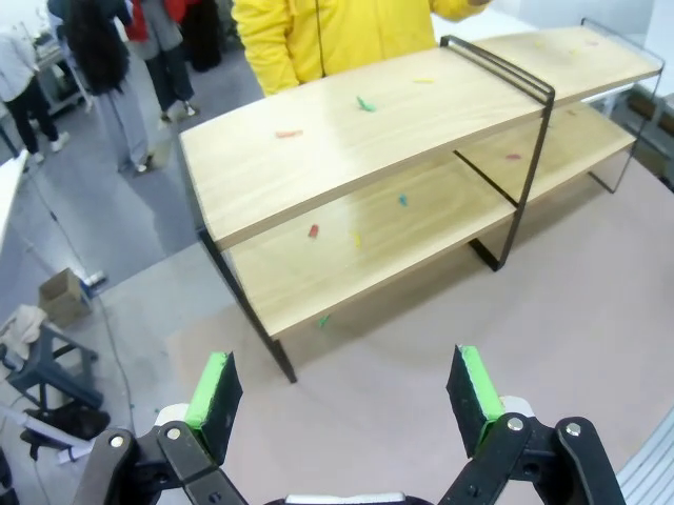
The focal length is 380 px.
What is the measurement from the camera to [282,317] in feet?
1.535

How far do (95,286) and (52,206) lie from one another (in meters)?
1.276

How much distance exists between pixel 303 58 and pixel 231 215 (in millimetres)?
598

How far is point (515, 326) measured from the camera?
582 mm

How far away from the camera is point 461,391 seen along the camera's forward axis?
4.76 inches

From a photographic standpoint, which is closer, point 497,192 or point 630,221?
point 497,192

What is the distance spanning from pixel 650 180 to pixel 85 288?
2498mm

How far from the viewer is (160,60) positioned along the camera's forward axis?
247.8cm

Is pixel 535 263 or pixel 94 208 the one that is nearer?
pixel 535 263

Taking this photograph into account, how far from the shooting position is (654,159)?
1812 millimetres

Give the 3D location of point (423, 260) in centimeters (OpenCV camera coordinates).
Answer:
(11.5, 0.3, 49.8)

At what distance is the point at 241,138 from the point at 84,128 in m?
4.069

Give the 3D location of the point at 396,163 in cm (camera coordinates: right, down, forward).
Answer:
(5.5, -8.7, 34.3)

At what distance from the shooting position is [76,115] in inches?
140.75

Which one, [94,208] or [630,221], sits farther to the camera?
[94,208]

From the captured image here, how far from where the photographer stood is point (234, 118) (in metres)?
0.419

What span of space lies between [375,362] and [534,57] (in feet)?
1.745

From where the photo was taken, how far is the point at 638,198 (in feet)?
2.313

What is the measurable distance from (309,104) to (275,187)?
14.2 centimetres

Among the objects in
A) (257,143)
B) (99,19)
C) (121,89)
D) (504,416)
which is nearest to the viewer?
(504,416)

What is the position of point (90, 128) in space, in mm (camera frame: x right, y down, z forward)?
(-2572, -1349, 3241)

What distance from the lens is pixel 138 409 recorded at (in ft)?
4.803

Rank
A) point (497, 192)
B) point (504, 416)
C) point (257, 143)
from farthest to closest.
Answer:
point (497, 192) > point (257, 143) > point (504, 416)
